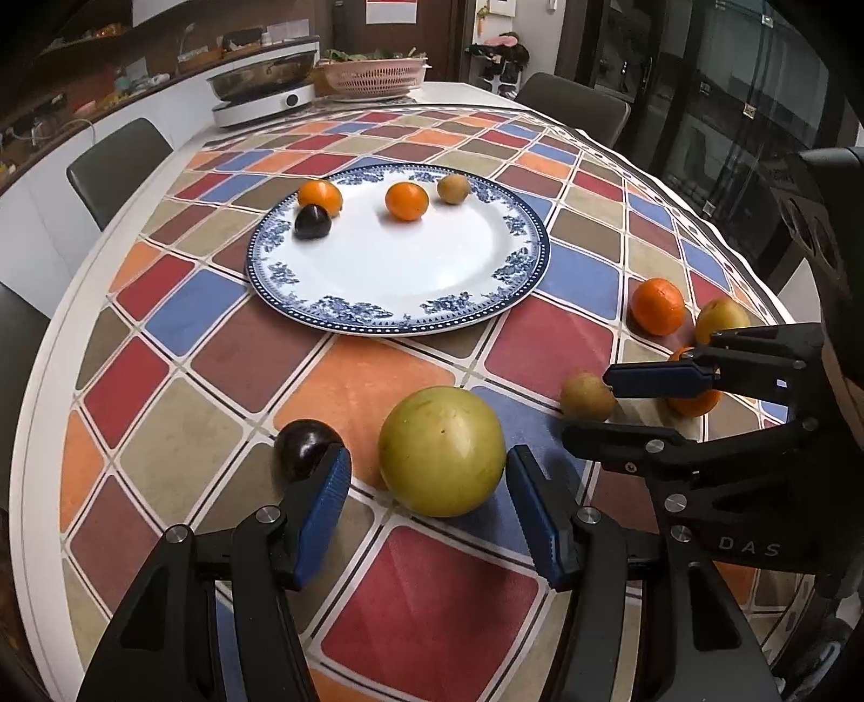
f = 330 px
In this photo, which way should my eyes move to go from the dark plum to the big yellow-green fruit at (441, 451), right or left?
=> right
Which side edge of the image is the big yellow-green fruit at (441, 451) not nearer to than the dark plum, left or right?
=> left
